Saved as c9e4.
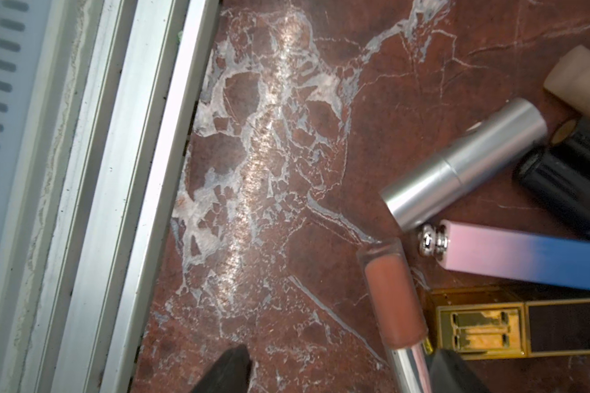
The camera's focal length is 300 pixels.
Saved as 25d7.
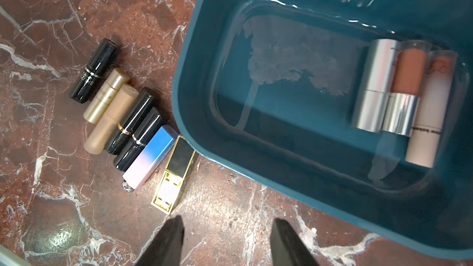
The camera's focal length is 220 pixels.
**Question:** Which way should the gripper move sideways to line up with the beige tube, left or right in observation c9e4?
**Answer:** Right.

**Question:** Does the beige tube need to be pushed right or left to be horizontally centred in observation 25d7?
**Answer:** Right.

